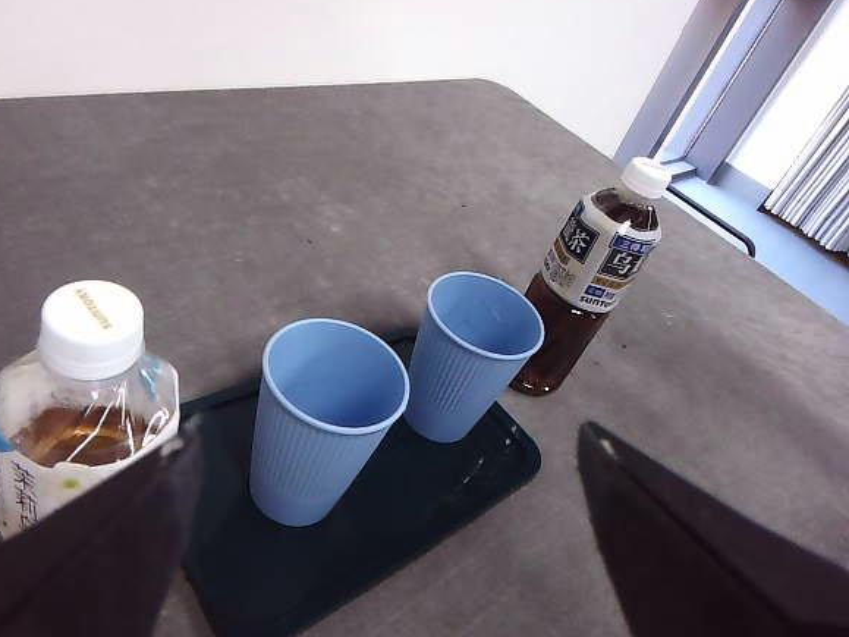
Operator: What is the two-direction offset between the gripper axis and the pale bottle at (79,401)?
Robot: 4.0 in to the left, 1.6 in down
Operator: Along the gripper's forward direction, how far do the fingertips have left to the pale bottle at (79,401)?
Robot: 3.4 in
